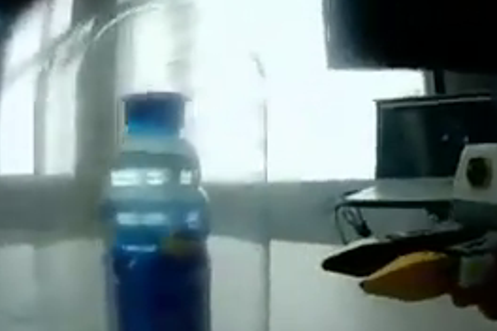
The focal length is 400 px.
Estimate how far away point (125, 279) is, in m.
0.23
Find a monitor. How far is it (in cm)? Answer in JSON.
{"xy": [409, 4], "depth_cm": 88.8}
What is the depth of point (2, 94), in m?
3.87
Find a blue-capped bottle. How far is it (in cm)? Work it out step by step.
Location: (159, 267)
Opposite edges: (107, 254), (205, 251)
Span in pixels = √((205 − 107)² + (254 − 251)²) = 98 px
Actual span ≈ 6.0 cm
Distance = focal length × actual span / span in pixels = 400 × 6.0 / 98 = 24.5 cm
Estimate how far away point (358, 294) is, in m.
0.55
